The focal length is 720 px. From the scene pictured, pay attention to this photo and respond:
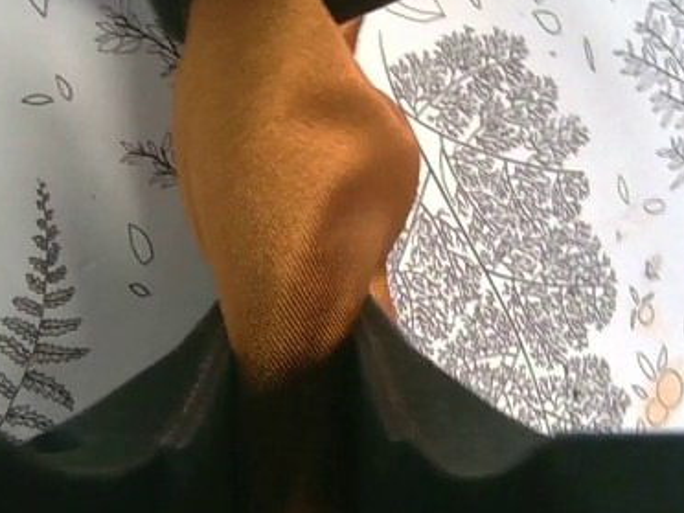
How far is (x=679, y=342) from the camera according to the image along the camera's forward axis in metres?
0.209

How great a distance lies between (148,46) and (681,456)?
5.05 inches

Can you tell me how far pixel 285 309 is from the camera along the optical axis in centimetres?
11.1

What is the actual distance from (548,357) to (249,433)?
0.334 ft

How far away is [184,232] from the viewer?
147mm

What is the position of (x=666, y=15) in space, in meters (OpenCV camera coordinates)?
(0.086, -0.064, 0.193)

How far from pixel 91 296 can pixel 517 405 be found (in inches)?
4.31

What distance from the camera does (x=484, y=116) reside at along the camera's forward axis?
17.3 centimetres

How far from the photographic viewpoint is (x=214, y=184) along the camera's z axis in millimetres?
108

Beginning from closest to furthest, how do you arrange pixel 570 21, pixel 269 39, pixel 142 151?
1. pixel 269 39
2. pixel 142 151
3. pixel 570 21

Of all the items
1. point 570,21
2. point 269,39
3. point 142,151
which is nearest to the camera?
point 269,39

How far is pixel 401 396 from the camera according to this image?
0.091 metres

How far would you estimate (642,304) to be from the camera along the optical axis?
20.2 cm

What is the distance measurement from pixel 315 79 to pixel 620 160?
12.0 centimetres

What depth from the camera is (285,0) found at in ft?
0.323

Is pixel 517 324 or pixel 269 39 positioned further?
pixel 517 324

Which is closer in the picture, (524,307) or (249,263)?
(249,263)

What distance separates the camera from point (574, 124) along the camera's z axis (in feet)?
0.606

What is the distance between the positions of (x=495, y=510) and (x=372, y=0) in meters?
0.077

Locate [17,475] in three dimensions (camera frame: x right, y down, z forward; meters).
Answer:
(-0.017, 0.011, 0.037)

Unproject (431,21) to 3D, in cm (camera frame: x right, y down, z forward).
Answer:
(2.0, -5.4, 16.4)

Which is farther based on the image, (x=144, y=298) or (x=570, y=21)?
(x=570, y=21)
